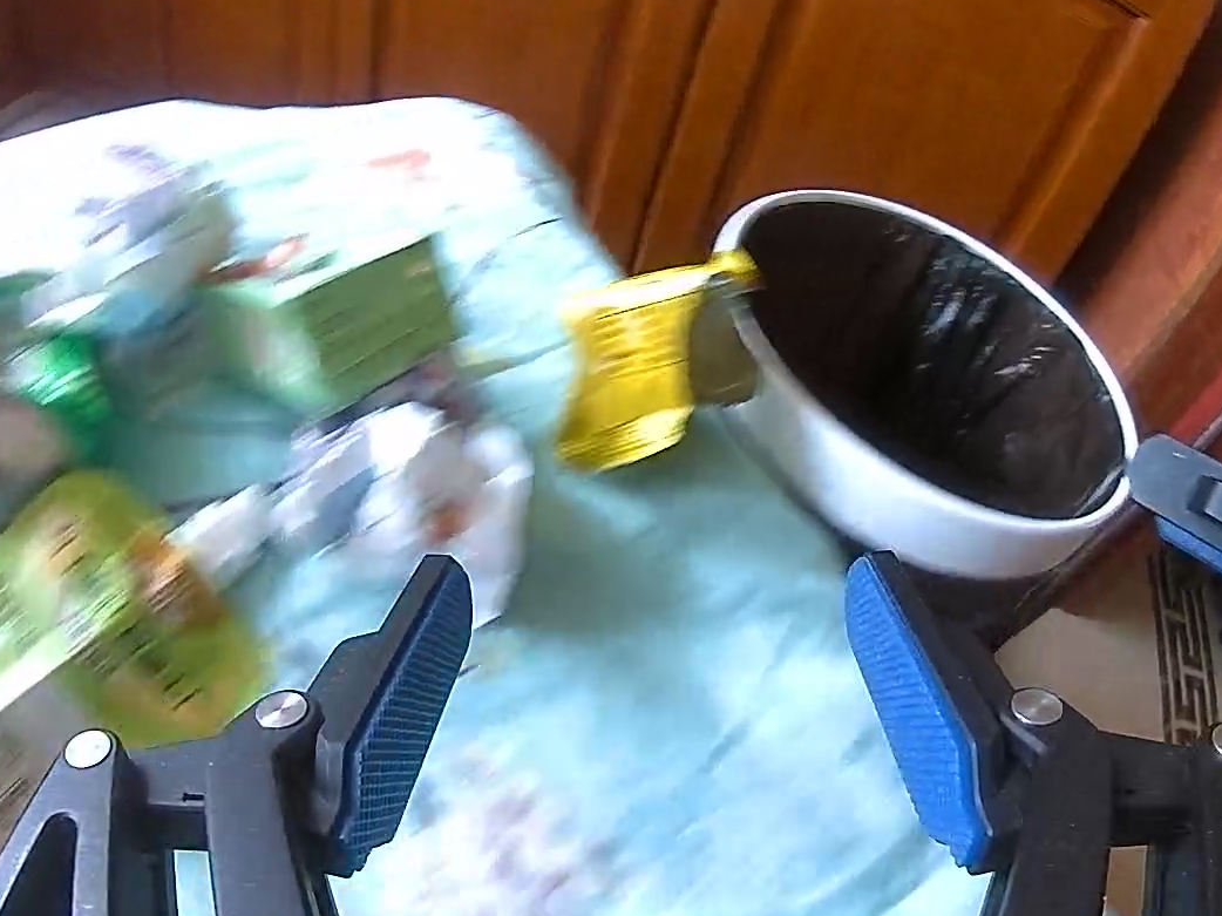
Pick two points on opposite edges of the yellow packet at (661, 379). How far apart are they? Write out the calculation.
Real size: about 4.4 cm
Opposite edges: (632, 276), (679, 442)
Size in pixels = sqrt((679 - 632)^2 + (442 - 276)^2) = 173 px
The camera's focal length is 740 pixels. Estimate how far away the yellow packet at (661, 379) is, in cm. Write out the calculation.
Depth = focal length * real size / size in pixels = 740 * 4.4 / 173 = 18.8 cm
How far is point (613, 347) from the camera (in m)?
0.186
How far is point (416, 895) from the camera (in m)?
0.127
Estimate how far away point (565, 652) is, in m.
0.179
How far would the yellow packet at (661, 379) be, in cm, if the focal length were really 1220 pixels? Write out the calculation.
Depth = focal length * real size / size in pixels = 1220 * 4.4 / 173 = 31.0 cm
